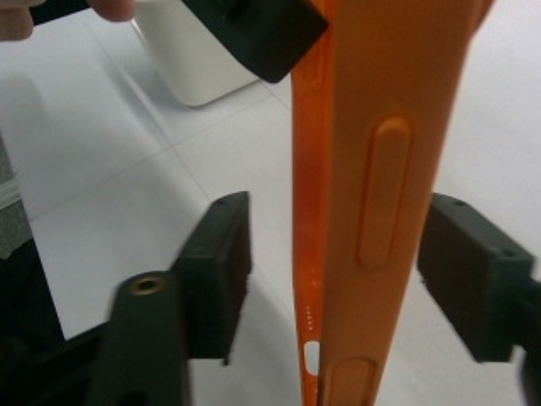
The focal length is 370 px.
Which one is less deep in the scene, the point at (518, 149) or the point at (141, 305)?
The point at (141, 305)

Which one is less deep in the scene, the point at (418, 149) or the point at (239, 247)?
The point at (418, 149)

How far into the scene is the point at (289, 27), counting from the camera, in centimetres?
8.7 cm

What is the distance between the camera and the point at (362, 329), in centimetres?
7.5 cm

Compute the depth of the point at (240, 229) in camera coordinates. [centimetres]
9.4 cm

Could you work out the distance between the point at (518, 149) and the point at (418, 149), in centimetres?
24.1 cm

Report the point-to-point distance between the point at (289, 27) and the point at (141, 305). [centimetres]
6.9 cm

